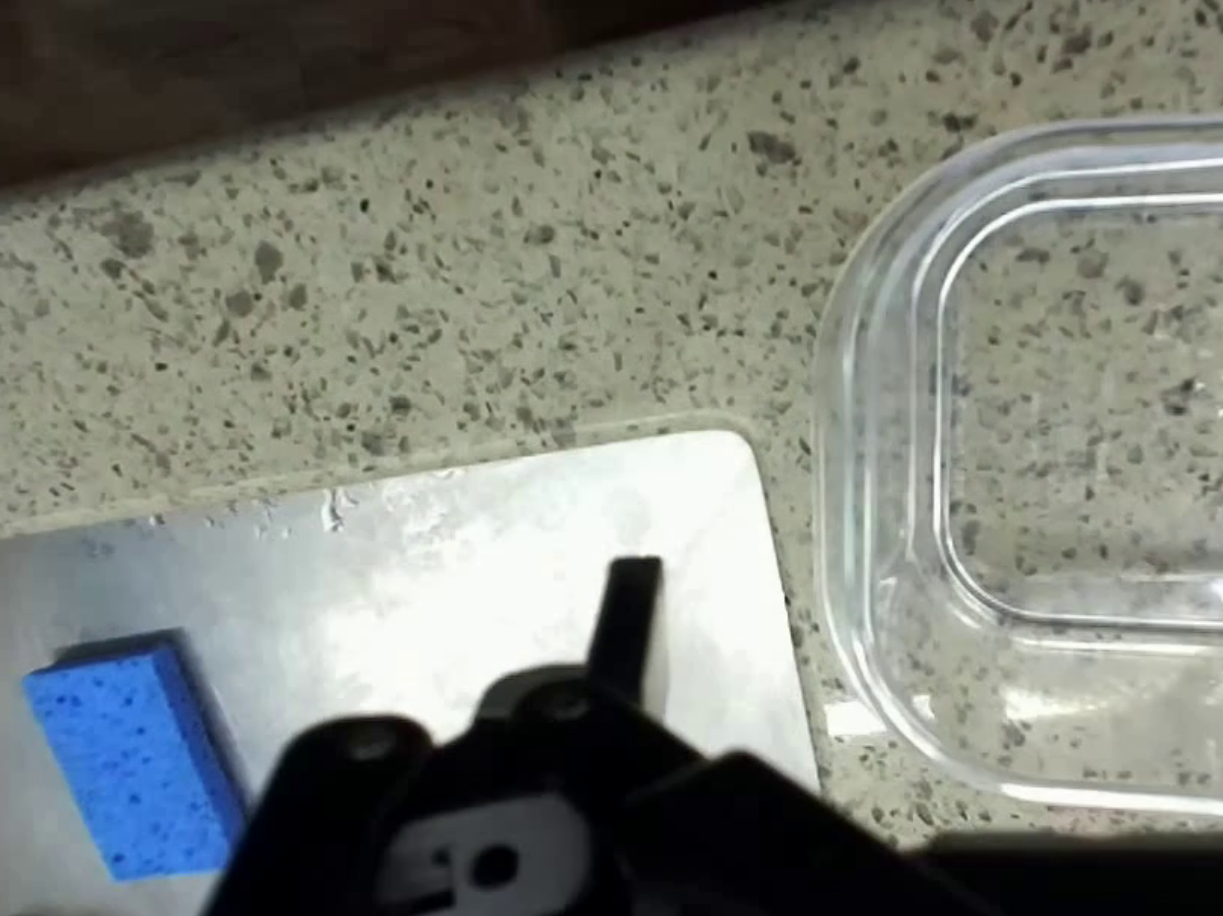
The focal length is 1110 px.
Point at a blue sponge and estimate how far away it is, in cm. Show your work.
Position in the image: (117, 709)
Opposite edges: (94, 659), (189, 873)
Size in the image = sqrt((189 - 94)^2 + (873 - 659)^2) = 234 px
Actual size ≈ 11.5 cm
Distance = focal length * actual size / size in the image = 1110 * 11.5 / 234 = 54.6 cm
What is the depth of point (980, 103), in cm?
23.8
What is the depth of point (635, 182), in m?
0.257
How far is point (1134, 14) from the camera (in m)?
0.228
